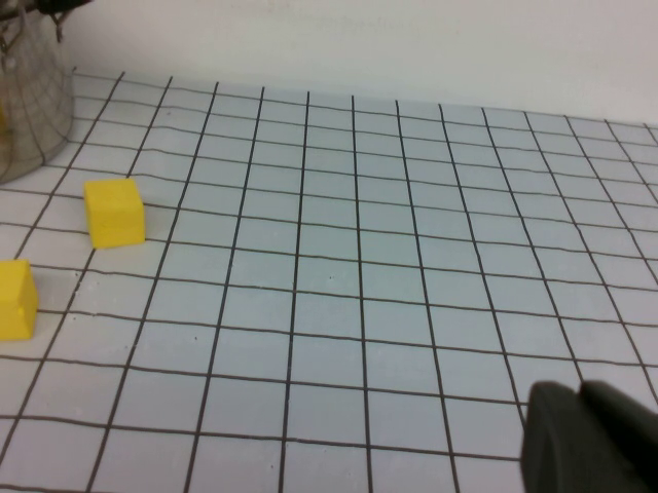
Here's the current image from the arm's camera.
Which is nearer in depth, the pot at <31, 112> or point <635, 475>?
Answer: point <635, 475>
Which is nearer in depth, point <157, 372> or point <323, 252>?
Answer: point <157, 372>
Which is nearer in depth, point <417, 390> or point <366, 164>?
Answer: point <417, 390>
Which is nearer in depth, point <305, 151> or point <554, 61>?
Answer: point <305, 151>
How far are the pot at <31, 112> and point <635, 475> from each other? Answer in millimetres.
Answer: 553 mm
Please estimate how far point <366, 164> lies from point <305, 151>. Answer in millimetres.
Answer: 62 mm
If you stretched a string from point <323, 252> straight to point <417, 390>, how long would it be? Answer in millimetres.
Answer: 148 mm
